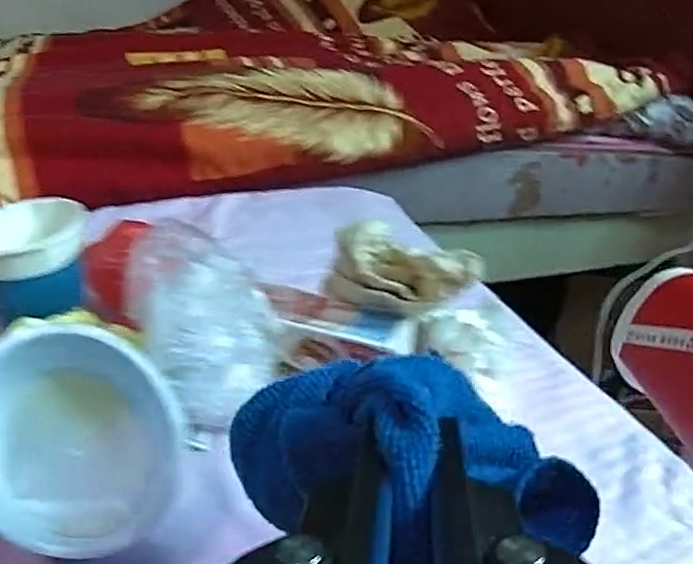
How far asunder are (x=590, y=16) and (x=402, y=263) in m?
1.14

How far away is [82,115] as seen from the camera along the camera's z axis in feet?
1.82

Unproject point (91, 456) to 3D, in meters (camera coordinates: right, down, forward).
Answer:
(-0.103, 0.068, 0.215)

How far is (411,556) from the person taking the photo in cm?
9.1

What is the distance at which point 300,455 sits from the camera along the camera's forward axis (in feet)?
0.40

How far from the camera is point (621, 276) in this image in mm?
1016

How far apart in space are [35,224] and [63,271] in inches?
2.27

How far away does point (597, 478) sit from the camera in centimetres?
25.2

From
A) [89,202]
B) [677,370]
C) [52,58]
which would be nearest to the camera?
[677,370]

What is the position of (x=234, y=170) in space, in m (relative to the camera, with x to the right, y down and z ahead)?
(-0.114, -0.111, 0.587)

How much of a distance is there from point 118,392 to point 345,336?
105mm

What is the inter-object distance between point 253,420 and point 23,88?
643 millimetres

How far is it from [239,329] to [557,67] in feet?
2.42

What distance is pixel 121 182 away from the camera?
1.804ft

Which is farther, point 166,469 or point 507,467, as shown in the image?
point 166,469

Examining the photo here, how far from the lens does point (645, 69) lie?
840mm

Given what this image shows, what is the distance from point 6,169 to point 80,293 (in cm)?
30.3

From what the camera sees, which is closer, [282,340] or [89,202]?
[282,340]

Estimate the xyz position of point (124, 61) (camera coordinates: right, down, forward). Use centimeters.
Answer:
(-35.2, -33.8, 83.8)

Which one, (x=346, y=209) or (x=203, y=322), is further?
(x=346, y=209)

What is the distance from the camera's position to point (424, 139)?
674mm

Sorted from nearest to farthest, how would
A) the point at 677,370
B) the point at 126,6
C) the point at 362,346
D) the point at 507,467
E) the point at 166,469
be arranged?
the point at 507,467 < the point at 677,370 < the point at 166,469 < the point at 362,346 < the point at 126,6

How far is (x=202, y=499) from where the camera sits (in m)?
0.24
